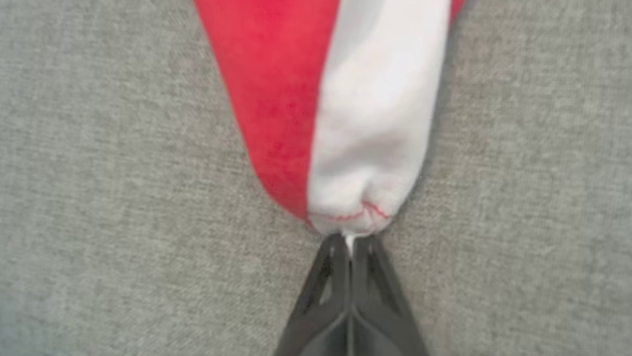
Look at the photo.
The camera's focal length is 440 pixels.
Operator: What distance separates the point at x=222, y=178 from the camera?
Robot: approximately 9.4 cm
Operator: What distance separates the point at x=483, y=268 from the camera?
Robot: approximately 7.2 cm
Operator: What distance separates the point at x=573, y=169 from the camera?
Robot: approximately 6.9 cm
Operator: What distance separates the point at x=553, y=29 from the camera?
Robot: approximately 7.5 cm
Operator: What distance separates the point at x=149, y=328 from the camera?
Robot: approximately 9.5 cm
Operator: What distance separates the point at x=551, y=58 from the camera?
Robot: approximately 7.4 cm
